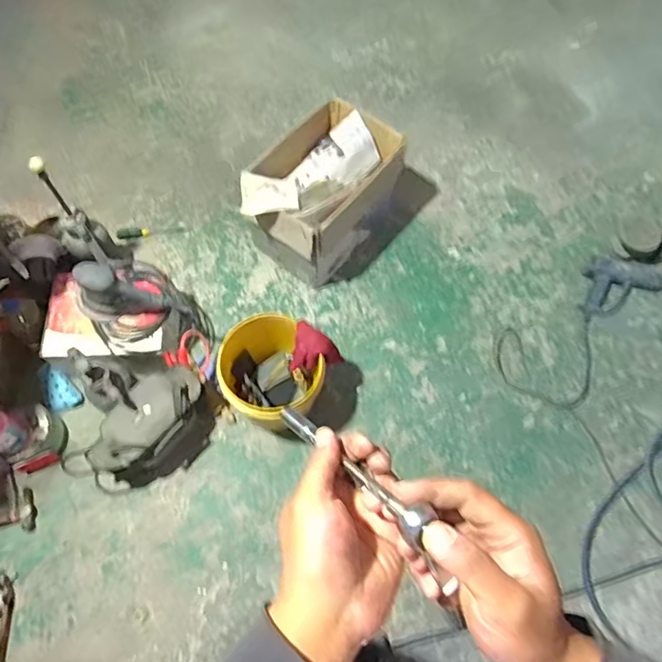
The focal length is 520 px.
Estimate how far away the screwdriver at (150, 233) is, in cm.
174.4
